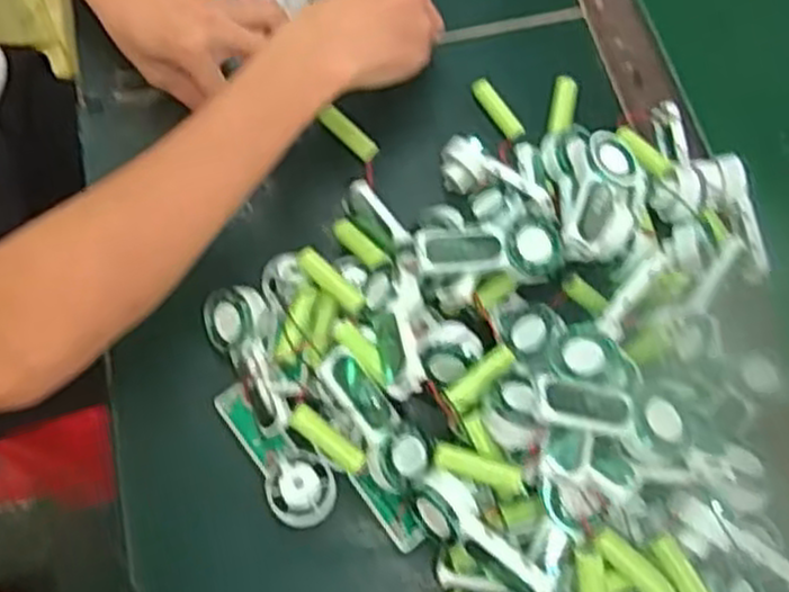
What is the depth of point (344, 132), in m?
0.604
